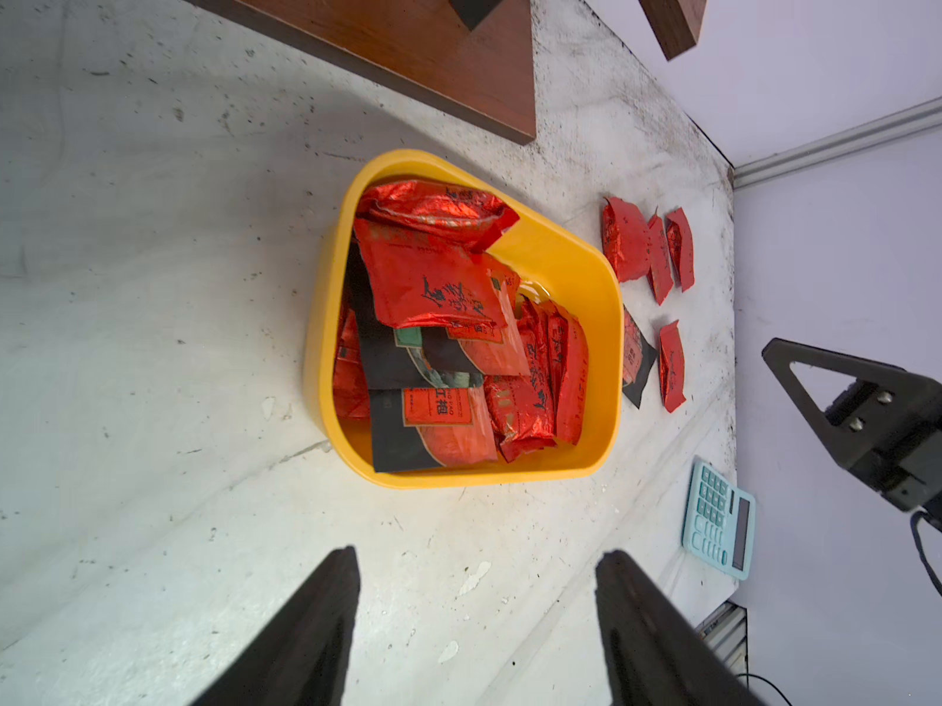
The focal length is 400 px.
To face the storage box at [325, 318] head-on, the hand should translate 6.9 cm left and 2.0 cm up.
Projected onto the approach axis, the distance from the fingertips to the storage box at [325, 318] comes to 9.8 cm.
